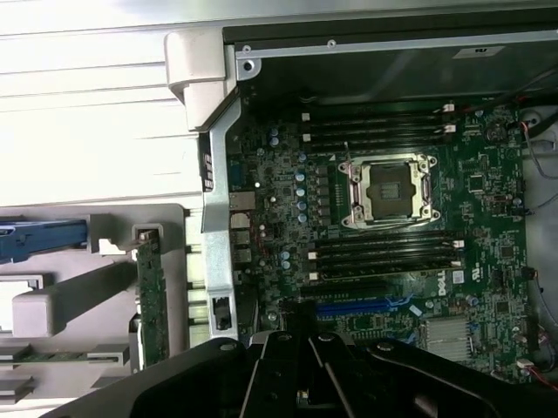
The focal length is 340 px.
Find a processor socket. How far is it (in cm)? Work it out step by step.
Location: (390, 193)
Endpoints: (349, 194), (429, 188)
Apparent span = √((429 - 349)² + (194 - 188)²) = 80 px
Physical span ≈ 8.3 cm
Depth = focal length × physical span / apparent span = 340 × 8.3 / 80 = 35.3 cm
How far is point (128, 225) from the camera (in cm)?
36.2
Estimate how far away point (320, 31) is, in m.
0.198
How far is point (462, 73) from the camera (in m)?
0.281
